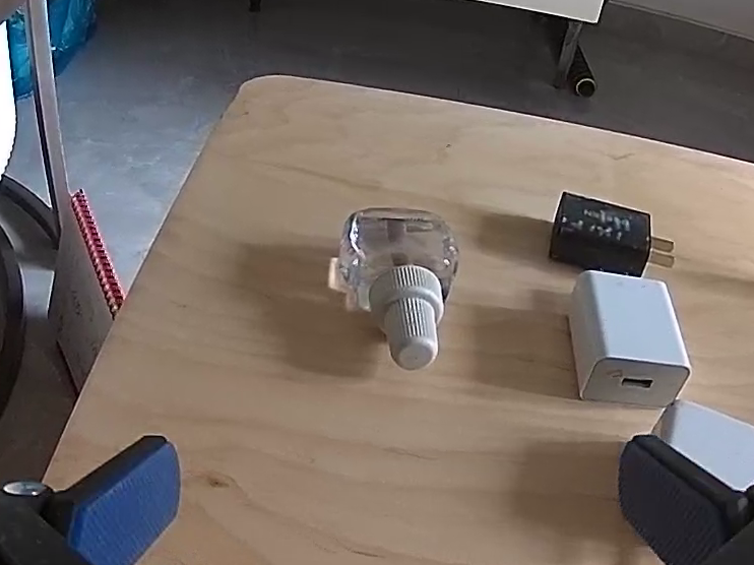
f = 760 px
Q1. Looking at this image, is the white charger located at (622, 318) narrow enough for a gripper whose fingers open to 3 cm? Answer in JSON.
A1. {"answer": false}

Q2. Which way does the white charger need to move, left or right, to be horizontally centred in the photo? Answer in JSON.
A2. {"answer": "left"}

